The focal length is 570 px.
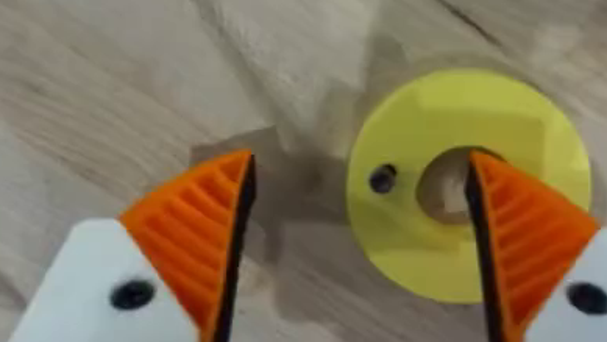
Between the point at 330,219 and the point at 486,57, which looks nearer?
the point at 486,57

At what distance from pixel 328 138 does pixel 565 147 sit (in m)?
0.087

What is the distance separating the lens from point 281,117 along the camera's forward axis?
0.222 m

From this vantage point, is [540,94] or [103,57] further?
[103,57]

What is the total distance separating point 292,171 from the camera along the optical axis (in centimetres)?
22.8

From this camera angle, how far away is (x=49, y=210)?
0.245m

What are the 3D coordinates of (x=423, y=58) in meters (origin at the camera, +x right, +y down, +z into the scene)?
(0.045, -0.042, 0.209)

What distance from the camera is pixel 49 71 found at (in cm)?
22.6

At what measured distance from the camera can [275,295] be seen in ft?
0.804

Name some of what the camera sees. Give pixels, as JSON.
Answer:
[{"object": "flat yellow plastic ring", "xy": [395, 231]}]

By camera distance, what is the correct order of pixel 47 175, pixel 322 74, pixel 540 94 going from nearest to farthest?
pixel 540 94 → pixel 322 74 → pixel 47 175

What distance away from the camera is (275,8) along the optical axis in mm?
209

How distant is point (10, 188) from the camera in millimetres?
243

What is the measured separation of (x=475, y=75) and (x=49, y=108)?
0.164m

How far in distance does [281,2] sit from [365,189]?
76 millimetres

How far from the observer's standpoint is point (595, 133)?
20.9 cm

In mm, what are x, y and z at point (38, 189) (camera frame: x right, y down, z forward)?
(-108, 7, 242)
